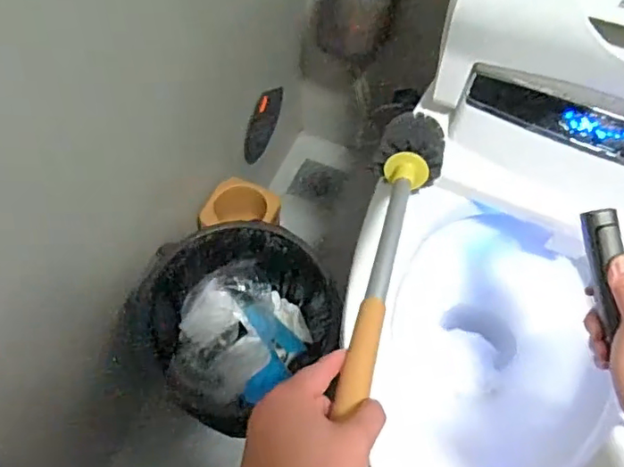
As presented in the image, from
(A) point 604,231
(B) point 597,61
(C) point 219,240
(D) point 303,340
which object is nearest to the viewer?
(A) point 604,231

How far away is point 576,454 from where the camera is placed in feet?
1.932

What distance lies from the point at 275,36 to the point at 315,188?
34.6 centimetres

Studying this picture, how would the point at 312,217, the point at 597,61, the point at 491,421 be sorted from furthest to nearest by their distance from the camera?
1. the point at 312,217
2. the point at 491,421
3. the point at 597,61

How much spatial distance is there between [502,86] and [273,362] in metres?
0.469

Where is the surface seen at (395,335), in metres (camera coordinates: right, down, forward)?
(0.118, 0.144, 0.806)

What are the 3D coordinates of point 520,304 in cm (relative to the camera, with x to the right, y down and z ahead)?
(29.4, 10.1, 81.7)

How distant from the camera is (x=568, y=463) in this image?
1.898 feet

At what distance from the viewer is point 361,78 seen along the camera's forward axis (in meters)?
1.004

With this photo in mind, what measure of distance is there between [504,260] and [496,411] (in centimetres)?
21.3

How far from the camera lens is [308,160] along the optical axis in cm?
114.8

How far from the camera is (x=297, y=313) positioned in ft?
2.934

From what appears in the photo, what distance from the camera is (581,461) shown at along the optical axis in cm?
57.7

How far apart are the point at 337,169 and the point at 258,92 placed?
1.063 feet

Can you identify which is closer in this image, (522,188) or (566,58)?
(566,58)

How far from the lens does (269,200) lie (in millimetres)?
856

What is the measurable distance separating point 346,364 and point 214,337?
0.407 meters

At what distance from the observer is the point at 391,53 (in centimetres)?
96.1

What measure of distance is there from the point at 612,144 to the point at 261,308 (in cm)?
49.9

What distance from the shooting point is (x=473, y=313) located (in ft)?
2.675

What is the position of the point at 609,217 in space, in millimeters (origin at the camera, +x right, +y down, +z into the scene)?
(265, -14, 517)

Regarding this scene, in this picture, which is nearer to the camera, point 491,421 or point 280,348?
point 491,421

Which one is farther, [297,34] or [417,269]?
[297,34]
